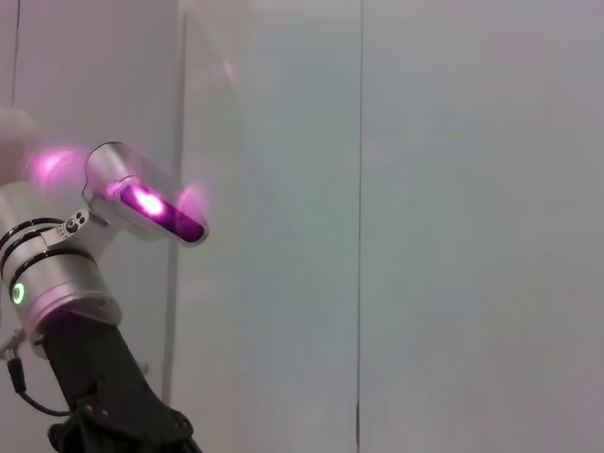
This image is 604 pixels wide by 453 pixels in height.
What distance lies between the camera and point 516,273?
1.578ft

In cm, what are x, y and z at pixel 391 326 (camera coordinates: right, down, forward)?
(8.9, 10.6, 61.6)

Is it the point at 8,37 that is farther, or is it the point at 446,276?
the point at 8,37

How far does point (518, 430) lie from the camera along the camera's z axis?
47.2 centimetres

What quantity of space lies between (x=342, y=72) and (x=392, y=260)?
9.92 inches

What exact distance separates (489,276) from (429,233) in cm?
8.5

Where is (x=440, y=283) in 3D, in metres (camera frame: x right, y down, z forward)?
(0.128, 0.054, 0.557)

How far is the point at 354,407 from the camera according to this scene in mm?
664

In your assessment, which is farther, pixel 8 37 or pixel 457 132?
pixel 8 37

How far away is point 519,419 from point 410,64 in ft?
1.190

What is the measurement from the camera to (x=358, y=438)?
0.658 metres

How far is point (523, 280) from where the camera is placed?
47.5 cm

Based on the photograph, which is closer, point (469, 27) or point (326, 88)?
point (469, 27)

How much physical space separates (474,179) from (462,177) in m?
0.014

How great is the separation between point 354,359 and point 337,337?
1.61 inches

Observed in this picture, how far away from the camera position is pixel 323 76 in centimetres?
74.7

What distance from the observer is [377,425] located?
0.629m

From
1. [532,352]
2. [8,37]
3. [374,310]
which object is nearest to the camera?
[532,352]

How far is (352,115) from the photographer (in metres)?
0.690

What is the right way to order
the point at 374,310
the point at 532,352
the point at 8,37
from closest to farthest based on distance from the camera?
1. the point at 532,352
2. the point at 374,310
3. the point at 8,37

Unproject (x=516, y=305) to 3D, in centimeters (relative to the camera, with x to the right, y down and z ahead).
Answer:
(17.4, 6.5, 48.0)

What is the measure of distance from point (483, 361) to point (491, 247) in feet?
0.332

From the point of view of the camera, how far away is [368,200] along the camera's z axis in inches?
25.86
